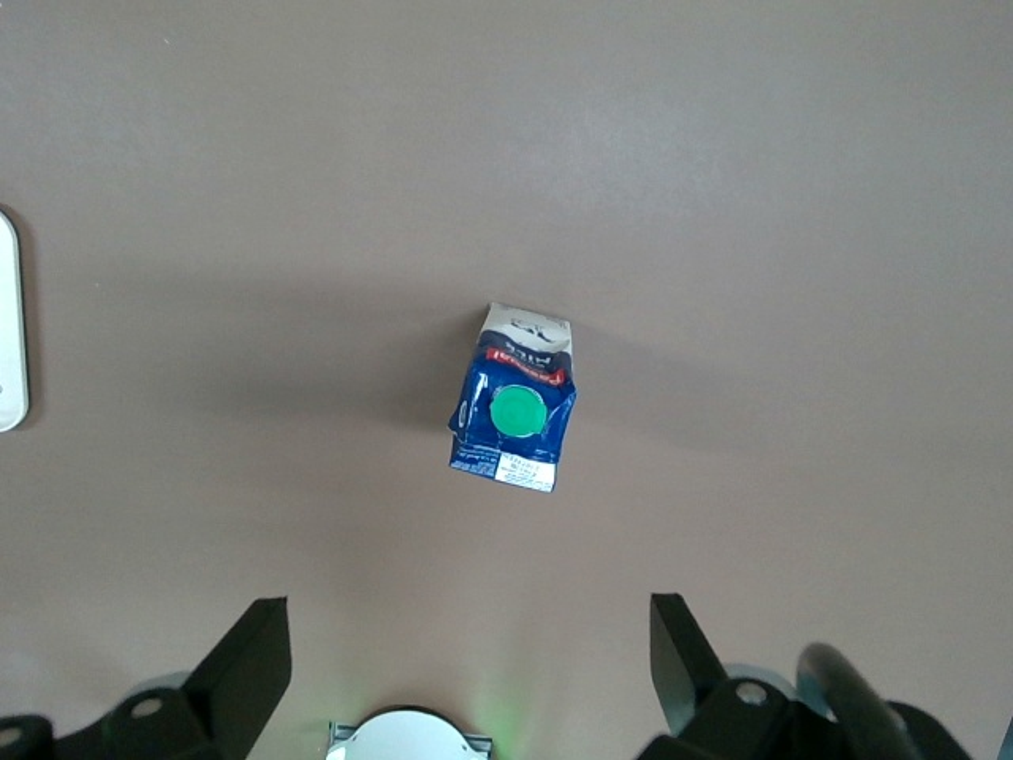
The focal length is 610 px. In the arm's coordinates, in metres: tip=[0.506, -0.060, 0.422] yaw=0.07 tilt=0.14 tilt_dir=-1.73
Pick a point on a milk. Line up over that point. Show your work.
Milk: at (518, 415)
Where the gripper would land: (500, 388)
Gap right in the image ~ 0.011 m
Gap up in the image ~ -0.016 m
Image right, in the arm's axes = (cos(yaw), sin(yaw)) = (cos(0.07), sin(0.07)) = (0.998, 0.070)
Image up, in the arm's axes = (-sin(yaw), cos(yaw)) = (-0.070, 0.998)
Move = gap right * image right + gap up * image up = 0.011 * (0.998, 0.070) + (-0.016) * (-0.070, 0.998) = (0.012, -0.015) m
Target = tip + move = (0.506, -0.060) + (0.012, -0.015) = (0.518, -0.075) m
Length of the move = sqrt(0.012**2 + (-0.015)**2) = 0.019 m
Already lined up (within 0.02 m)? 0.019 < 0.02, so yes
